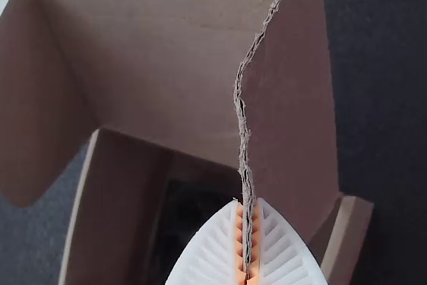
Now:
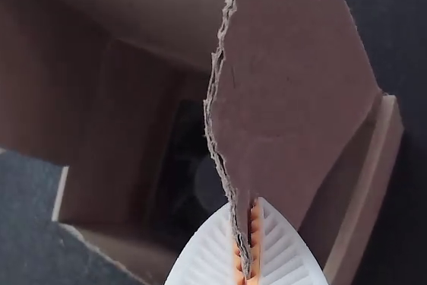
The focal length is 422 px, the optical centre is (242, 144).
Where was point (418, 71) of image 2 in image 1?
[390, 151]
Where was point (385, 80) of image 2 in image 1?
[358, 160]
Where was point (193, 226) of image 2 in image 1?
out of view
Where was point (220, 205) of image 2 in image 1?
hidden
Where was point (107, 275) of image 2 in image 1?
out of view
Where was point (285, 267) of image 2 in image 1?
moved
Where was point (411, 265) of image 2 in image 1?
out of view
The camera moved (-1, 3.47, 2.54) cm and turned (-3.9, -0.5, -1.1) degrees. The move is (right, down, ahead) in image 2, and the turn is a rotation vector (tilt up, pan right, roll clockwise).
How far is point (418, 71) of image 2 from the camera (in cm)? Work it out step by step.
In image 1: (390, 151)
Lens distortion: too large to triangulate
Estimated depth: about 24.5 cm
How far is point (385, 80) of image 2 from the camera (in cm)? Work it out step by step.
In image 1: (358, 160)
Lens distortion: too large to triangulate
Estimated depth: about 25.4 cm
